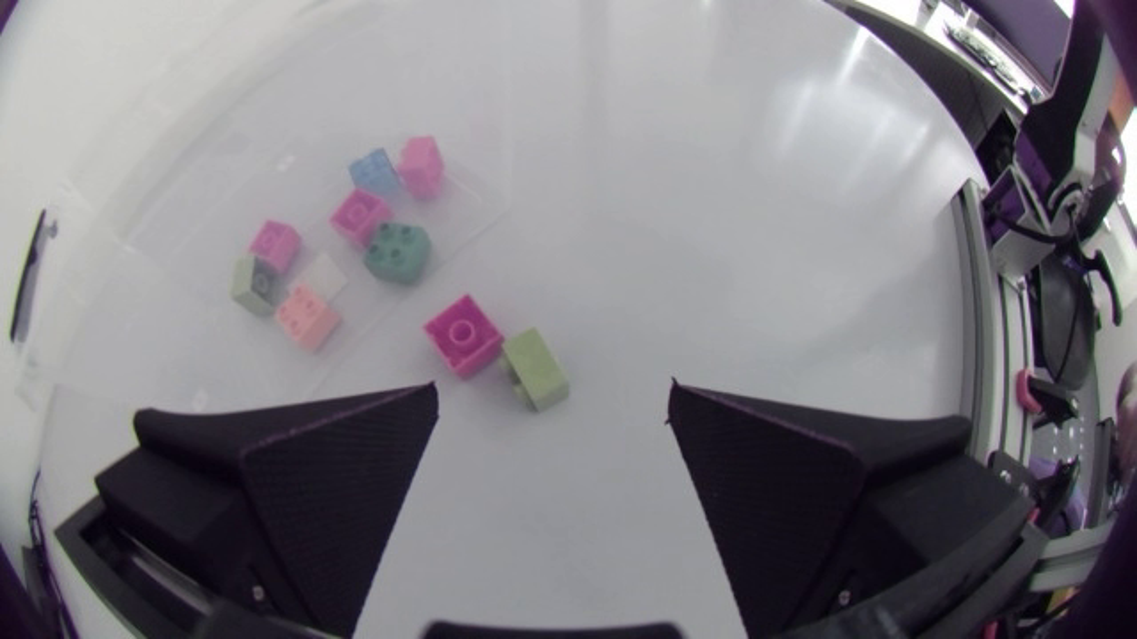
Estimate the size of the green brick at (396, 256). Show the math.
Physical span ~ 3.6 cm
Edge pixels: (391, 281), (403, 223)
Span in pixels = sqrt((403 - 391)**2 + (281 - 223)**2) = 59 px
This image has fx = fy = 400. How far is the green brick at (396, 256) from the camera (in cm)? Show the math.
Distance from the camera = focal length * physical span / span in pixels = 400 * 3.6 / 59 = 24.4 cm
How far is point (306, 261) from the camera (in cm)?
25.6
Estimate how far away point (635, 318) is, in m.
0.22
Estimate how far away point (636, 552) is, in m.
0.17
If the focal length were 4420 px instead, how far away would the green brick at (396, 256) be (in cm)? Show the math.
Distance from the camera = focal length * physical span / span in pixels = 4420 * 3.6 / 59 = 269.7 cm
